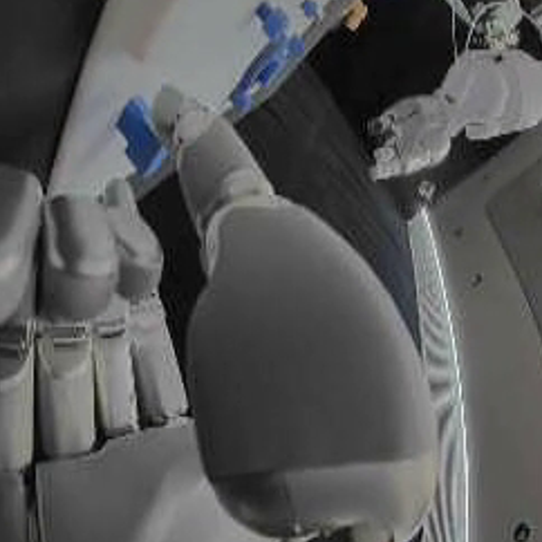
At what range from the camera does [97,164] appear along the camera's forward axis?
0.142 m

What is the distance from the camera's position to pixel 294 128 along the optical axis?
5.809 ft

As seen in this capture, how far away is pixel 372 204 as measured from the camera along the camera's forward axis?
2.560 m

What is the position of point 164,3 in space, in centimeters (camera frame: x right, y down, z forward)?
(-2.7, -6.1, 6.8)

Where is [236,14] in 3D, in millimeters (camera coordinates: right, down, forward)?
(-10, -89, 113)

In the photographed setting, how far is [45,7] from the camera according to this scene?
50mm

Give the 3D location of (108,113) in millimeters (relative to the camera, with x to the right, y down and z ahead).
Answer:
(-70, -57, 113)

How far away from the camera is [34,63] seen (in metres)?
0.060

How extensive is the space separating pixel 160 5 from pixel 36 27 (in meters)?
0.035

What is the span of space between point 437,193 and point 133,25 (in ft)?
11.236

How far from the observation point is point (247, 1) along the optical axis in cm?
11.1

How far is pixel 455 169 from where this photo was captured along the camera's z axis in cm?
271.1

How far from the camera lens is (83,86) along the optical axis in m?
0.086

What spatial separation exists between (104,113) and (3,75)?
2.35 inches

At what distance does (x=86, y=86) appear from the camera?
0.086 meters
